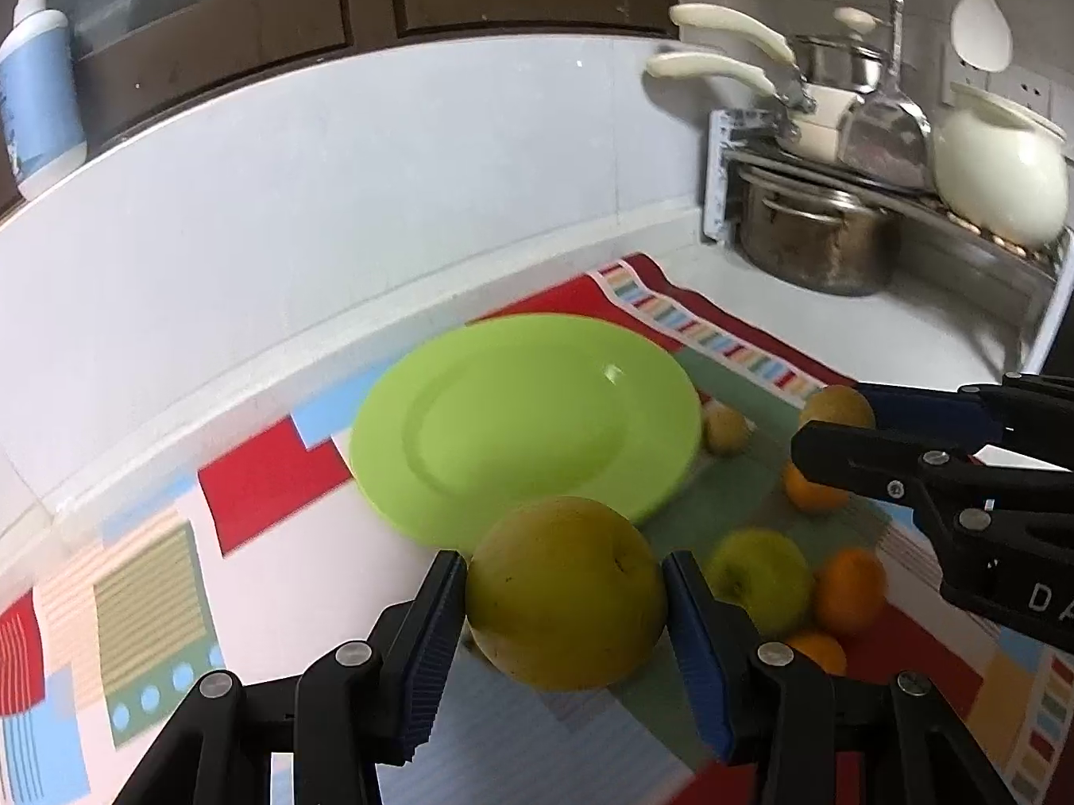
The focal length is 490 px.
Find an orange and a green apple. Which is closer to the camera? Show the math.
Orange: at (848, 601), depth: about 17.7 cm
Green apple: at (566, 598), depth: about 9.6 cm
Compare the depths: 9.6 < 17.7
Closer: green apple
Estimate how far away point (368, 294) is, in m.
0.340
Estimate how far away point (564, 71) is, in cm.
32.9
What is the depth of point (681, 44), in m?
0.380
